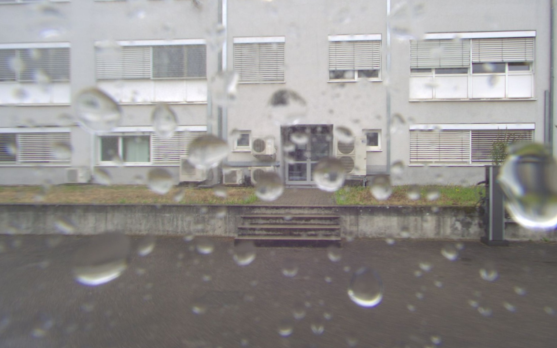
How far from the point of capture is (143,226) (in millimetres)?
7921

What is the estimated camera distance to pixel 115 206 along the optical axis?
26.0 feet

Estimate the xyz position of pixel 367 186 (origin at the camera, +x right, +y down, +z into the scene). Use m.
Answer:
(3.10, 0.42, 12.37)

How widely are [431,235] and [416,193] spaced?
2.81m

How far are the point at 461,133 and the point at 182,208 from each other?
32.0ft

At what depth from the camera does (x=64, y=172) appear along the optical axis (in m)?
14.1

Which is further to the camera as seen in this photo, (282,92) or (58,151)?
(58,151)

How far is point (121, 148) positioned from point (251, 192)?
6376mm

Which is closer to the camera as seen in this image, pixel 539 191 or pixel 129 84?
pixel 539 191

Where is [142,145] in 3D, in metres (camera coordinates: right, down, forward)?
(-5.20, -1.06, 14.11)

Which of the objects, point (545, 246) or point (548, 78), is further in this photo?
point (548, 78)

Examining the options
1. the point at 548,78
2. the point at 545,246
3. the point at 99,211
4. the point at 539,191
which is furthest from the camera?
the point at 548,78

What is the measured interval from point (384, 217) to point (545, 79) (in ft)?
30.2

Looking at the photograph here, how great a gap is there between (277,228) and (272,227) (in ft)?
0.30

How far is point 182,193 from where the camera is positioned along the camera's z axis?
10386 mm

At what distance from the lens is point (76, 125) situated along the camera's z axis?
14.0 meters

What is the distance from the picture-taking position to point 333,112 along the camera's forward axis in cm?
1271

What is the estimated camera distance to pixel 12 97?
47.6 ft

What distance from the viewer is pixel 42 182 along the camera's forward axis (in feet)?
46.6

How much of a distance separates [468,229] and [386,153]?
5.77m

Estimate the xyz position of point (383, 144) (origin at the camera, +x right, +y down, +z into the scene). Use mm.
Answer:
(3737, -1007, 12523)

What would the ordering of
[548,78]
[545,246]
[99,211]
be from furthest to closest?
[548,78] > [99,211] > [545,246]

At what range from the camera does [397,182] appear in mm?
12448
